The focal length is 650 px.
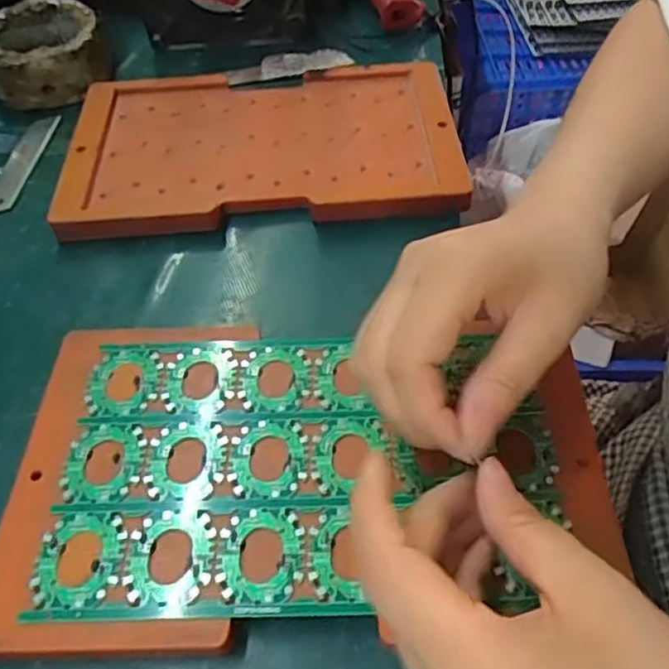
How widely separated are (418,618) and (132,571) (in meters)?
0.129

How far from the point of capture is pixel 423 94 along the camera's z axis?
0.428 m

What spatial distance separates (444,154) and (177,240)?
16.6 cm

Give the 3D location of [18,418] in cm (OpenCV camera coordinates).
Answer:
(-14.5, 3.8, 30.9)

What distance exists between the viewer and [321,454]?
27.4 cm

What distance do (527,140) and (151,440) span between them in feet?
2.830

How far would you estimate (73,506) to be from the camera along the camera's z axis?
26.7cm

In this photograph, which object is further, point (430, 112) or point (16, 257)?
point (430, 112)

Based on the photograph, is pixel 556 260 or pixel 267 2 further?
pixel 267 2

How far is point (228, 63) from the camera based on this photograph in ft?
1.568

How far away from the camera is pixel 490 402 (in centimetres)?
22.0

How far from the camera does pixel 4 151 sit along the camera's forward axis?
0.430m

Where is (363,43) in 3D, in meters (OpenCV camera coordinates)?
(0.022, -0.223, 0.486)

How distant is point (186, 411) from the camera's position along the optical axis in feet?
0.950

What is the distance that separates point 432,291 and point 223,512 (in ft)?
0.400

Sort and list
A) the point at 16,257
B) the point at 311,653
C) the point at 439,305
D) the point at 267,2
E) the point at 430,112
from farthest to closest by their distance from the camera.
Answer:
the point at 267,2, the point at 430,112, the point at 16,257, the point at 311,653, the point at 439,305

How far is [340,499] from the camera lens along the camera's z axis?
26.2 centimetres

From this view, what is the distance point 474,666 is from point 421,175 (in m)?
0.281

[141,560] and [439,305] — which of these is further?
[141,560]

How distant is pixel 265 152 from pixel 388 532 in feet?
0.925

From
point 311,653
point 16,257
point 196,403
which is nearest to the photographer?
point 311,653

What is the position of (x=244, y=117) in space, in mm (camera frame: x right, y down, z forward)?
(-59, -142, 421)

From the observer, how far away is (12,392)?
0.318m
